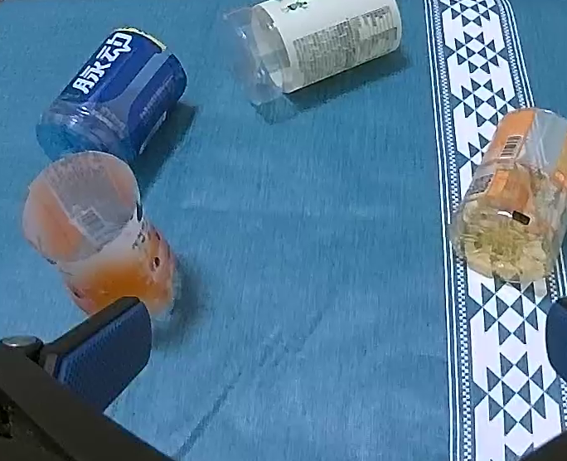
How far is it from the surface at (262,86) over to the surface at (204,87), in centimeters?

4.2 centimeters

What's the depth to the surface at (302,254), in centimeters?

35.0 centimeters

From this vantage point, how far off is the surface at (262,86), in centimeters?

41.3 centimeters

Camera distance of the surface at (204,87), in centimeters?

42.1 centimeters

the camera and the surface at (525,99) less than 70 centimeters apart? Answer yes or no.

yes

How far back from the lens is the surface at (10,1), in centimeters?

50.4 centimeters

